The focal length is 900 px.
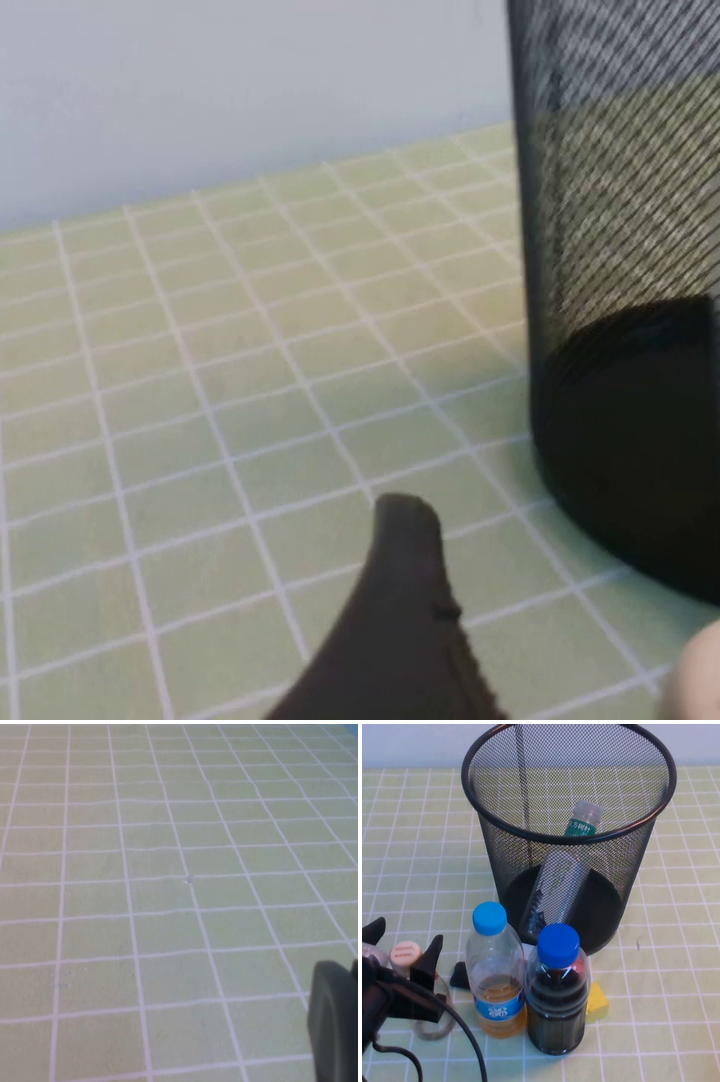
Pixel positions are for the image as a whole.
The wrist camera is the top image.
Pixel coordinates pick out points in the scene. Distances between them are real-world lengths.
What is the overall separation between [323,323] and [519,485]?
0.154 m

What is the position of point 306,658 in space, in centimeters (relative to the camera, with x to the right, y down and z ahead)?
(-1.8, 9.9, 30.0)

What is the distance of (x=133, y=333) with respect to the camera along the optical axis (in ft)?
1.564

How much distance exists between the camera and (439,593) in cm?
8.5

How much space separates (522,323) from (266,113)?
10.60 inches

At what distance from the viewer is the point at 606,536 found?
325mm

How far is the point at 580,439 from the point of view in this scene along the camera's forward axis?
0.360 metres

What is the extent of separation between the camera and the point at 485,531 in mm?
340

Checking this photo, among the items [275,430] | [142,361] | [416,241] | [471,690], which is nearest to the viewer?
[471,690]

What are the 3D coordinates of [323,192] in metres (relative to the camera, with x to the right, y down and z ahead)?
(-0.025, -0.112, 0.606)

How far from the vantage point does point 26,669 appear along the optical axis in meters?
0.305

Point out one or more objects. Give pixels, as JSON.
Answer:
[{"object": "wastebasket", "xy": [655, 270]}]

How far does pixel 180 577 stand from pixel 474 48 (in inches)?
18.09

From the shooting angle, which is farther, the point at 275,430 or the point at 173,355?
the point at 173,355

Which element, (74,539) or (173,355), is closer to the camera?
(74,539)

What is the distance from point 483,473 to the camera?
366 millimetres

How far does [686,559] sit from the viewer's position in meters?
0.307

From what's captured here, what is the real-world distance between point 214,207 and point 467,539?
0.342 meters
